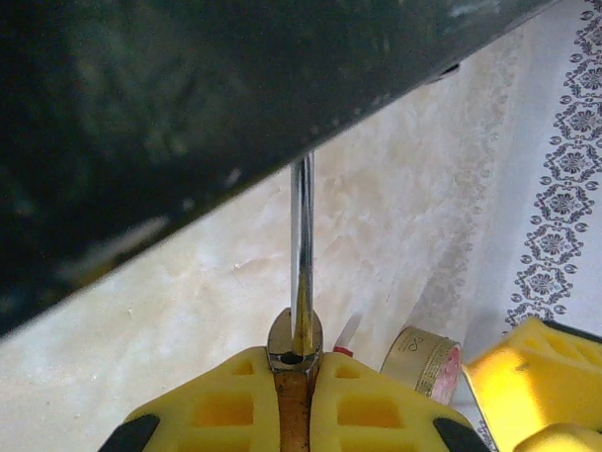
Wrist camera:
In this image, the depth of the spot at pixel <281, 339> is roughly 9 cm.
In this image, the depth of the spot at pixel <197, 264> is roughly 14 cm.
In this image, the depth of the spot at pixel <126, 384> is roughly 12 cm.
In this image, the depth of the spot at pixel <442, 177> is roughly 33 cm.
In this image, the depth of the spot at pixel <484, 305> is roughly 61 cm.
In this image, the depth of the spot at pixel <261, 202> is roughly 16 cm.
